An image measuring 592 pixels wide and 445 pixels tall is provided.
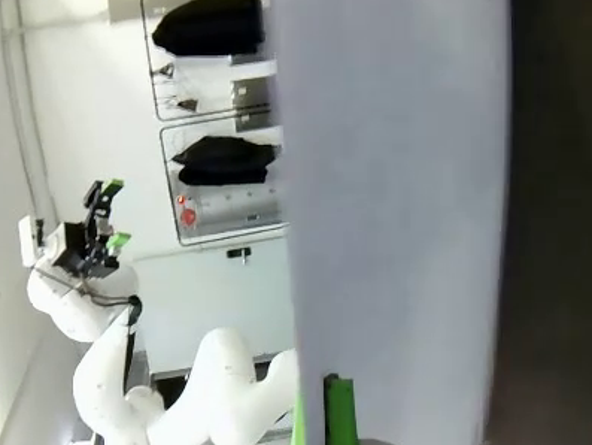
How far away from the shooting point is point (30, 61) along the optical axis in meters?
4.038

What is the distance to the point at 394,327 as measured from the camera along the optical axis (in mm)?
146

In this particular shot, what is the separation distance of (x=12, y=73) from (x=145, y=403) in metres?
3.670

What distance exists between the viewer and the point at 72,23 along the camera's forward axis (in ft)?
13.069

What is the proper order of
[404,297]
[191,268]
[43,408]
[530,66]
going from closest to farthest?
[404,297]
[530,66]
[43,408]
[191,268]

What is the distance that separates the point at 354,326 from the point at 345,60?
6.4 centimetres

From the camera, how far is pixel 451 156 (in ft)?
0.488

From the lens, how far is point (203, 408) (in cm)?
102.2

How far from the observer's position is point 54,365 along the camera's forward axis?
12.960 ft

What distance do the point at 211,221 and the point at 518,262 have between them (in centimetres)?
466.3

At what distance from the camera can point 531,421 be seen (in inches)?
9.53

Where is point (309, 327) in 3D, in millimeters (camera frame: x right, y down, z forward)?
(3, 24, 120)

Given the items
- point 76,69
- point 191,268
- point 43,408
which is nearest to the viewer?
point 43,408

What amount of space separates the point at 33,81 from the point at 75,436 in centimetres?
299.3

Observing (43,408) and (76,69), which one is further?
(76,69)

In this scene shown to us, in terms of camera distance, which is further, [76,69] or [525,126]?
[76,69]

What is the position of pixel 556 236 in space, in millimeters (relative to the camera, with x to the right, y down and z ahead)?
(108, 5, 206)

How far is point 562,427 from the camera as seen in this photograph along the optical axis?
21.3 centimetres

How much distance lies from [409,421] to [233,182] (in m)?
4.339

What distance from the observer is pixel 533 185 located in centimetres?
21.9

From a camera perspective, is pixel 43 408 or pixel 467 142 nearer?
pixel 467 142

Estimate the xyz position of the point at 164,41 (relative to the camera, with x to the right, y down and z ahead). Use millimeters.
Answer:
(-996, -1369, 3841)

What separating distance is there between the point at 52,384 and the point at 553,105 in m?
4.384
